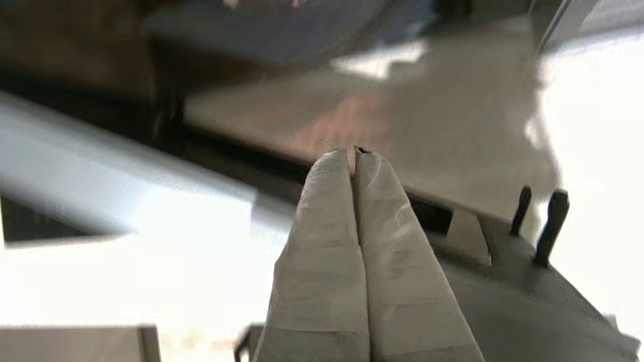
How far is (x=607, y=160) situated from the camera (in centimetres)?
33.8

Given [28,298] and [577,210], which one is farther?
[28,298]

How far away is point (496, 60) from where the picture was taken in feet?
1.186

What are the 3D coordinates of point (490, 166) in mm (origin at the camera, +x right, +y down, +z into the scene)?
(144, -13, 367)

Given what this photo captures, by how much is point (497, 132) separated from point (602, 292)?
15.3 cm

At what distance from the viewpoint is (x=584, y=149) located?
1.123 ft

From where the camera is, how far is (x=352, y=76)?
401 mm

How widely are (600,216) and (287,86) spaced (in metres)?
0.296

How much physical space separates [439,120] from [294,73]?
148 millimetres

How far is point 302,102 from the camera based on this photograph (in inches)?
16.53

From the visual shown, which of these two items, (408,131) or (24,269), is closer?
(408,131)

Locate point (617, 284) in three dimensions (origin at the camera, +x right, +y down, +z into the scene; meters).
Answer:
(0.233, 0.082, 0.339)

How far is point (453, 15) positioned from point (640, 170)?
19.0 cm

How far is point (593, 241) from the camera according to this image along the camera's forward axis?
0.343 m

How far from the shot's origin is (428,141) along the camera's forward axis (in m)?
0.383

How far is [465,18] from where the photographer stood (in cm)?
36.2

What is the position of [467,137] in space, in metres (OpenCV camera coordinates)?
(0.125, -0.037, 0.373)

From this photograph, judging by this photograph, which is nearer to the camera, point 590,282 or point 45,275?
point 590,282

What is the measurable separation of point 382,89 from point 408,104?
28 millimetres

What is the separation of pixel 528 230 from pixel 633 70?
14.5 cm

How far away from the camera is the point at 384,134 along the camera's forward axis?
0.395 metres
